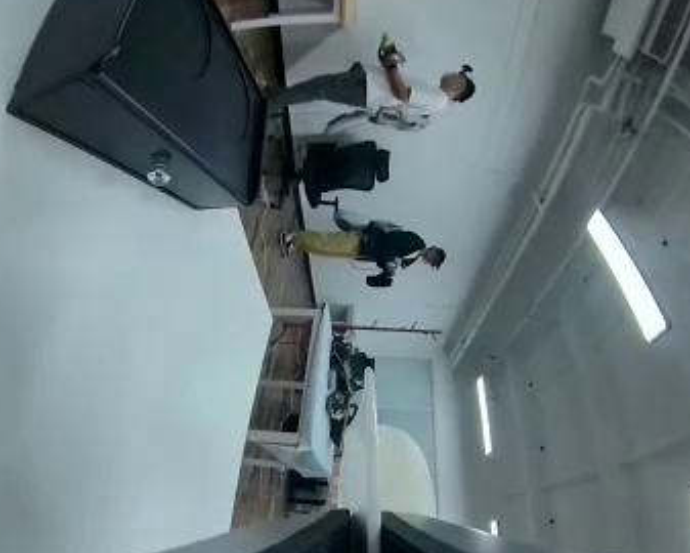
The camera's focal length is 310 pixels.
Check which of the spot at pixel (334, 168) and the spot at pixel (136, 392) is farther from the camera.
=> the spot at pixel (334, 168)
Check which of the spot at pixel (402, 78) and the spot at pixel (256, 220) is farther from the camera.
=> the spot at pixel (256, 220)
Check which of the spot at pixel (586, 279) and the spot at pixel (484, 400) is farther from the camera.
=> the spot at pixel (484, 400)
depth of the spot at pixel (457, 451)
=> 14.5 feet
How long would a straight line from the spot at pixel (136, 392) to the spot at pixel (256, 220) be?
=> 8.5 feet
